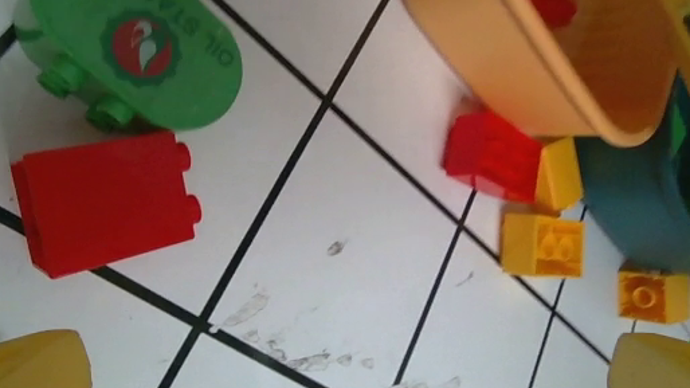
Is the green lego at pixel 118,36 to the right of the gripper? True or false?
false
Advancing 6 in: do the gripper fingertips pass the green lego at pixel 118,36? True or false?
true
